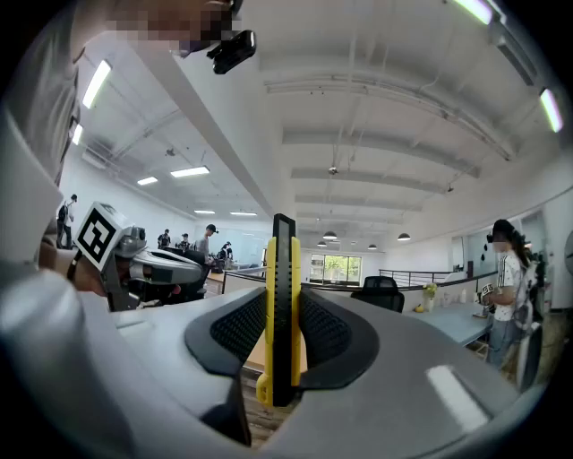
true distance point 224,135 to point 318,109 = 6.4 feet.
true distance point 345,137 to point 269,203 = 6.7 feet.
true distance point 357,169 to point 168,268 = 14.1 feet.
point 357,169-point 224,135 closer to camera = Point 224,135.
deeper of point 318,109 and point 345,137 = Point 345,137.
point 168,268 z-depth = 0.5 feet.
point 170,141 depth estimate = 8.4 feet.
